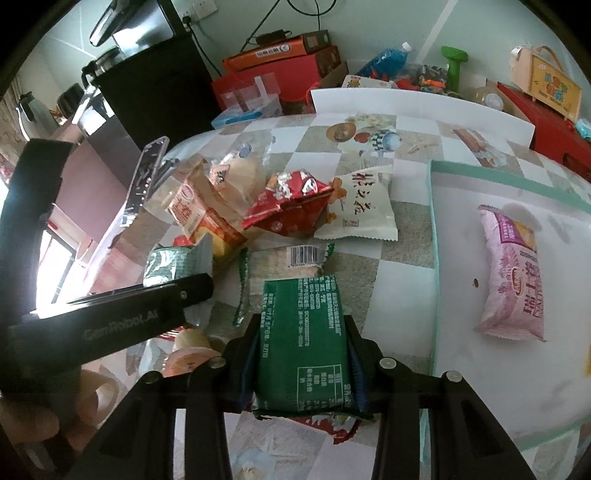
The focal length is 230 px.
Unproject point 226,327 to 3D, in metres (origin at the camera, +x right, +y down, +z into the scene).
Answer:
(-0.057, 0.052, 0.167)

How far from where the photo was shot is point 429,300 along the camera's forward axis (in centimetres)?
13.9

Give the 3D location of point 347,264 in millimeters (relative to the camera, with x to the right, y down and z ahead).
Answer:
(36, 3, 170)

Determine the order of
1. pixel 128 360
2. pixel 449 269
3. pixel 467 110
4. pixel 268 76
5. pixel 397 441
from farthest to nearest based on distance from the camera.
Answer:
1. pixel 268 76
2. pixel 467 110
3. pixel 128 360
4. pixel 449 269
5. pixel 397 441

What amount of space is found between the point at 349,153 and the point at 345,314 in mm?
183

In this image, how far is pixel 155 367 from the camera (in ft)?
0.535

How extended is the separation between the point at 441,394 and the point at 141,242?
1.023 feet

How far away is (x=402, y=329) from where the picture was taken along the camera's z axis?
0.136 m

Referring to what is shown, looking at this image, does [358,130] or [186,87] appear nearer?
[358,130]

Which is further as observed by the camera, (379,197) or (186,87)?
(186,87)

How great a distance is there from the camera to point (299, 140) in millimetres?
274

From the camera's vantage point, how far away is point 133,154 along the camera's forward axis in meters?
0.558

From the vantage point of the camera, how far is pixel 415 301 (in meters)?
0.142

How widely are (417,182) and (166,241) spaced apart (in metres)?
0.287

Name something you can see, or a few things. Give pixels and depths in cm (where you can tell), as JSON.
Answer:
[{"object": "pink packet", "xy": [513, 274]}, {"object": "dark green packet", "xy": [303, 343], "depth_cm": 9.1}]

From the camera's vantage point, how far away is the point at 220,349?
154 millimetres

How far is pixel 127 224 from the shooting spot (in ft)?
0.943

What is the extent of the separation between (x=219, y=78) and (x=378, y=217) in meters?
0.590
